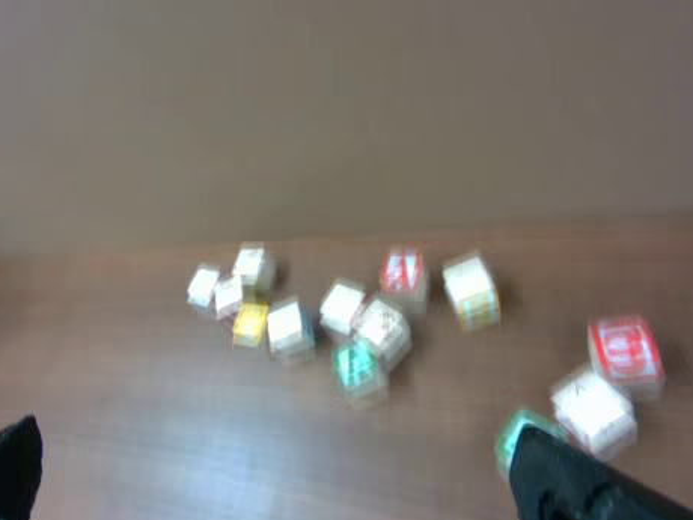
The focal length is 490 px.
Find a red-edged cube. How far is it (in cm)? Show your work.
Position in the image: (624, 354)
Endpoints: (620, 317), (631, 395)
Size in pixels = sqrt((631 - 620)^2 + (395 - 317)^2) = 79 px
Physical size: about 4.9 cm
Distance from the camera = focal length * physical size / size in pixels = 490 * 4.9 / 79 = 30.4 cm
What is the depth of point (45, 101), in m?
0.450
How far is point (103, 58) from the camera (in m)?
0.385
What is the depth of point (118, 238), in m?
0.630
